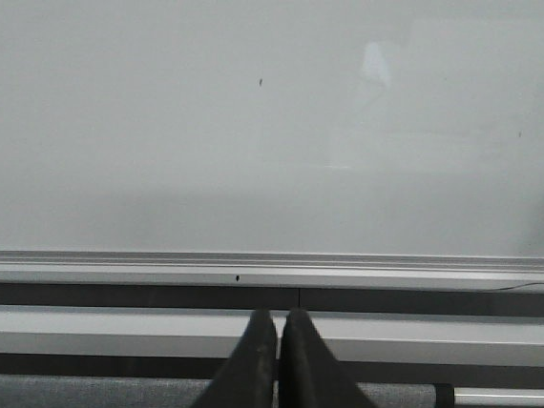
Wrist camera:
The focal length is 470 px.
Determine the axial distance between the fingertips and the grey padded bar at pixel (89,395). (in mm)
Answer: 112 mm.
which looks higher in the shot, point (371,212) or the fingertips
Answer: Point (371,212).
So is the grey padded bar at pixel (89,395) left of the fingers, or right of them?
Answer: Left.
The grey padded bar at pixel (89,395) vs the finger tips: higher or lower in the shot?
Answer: Lower.
